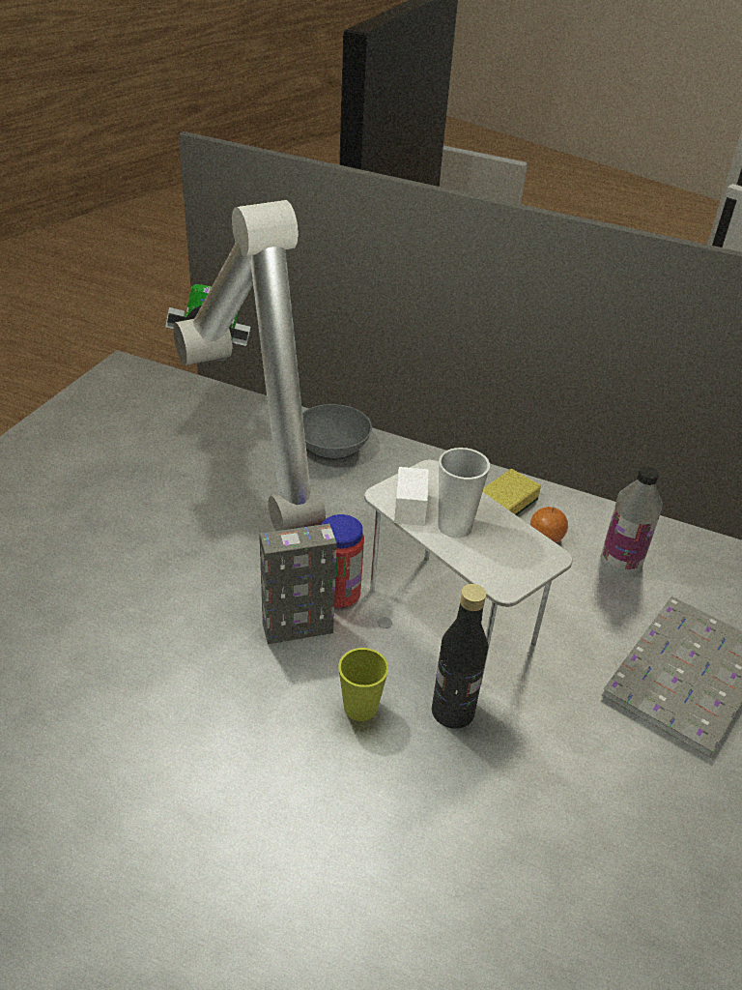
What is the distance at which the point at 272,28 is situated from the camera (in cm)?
437.7

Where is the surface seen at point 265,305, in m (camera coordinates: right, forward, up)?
(-0.141, 1.218, 0.252)

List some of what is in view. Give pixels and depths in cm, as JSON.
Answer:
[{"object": "book", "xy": [683, 676], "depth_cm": 130.7}, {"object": "bottle", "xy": [461, 662], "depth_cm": 114.8}]

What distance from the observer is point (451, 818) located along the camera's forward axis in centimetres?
113.0

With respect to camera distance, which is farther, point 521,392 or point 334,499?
point 521,392

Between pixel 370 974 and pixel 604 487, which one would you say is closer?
pixel 370 974

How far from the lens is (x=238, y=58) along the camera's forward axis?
4.299m

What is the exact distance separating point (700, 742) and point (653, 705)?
0.255ft

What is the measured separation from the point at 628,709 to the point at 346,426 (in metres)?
0.748

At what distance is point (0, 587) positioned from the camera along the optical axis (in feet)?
4.561

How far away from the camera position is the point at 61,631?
4.359 ft

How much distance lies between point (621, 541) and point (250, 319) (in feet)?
3.538

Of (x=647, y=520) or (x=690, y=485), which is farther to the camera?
(x=690, y=485)

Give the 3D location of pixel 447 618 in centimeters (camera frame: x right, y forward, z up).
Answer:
(11.7, 138.9, -18.7)

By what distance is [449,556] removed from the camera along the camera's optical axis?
4.011 feet

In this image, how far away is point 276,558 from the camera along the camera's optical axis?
1.226 meters

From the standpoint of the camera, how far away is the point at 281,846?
109.0 cm

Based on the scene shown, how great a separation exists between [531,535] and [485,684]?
22.4cm
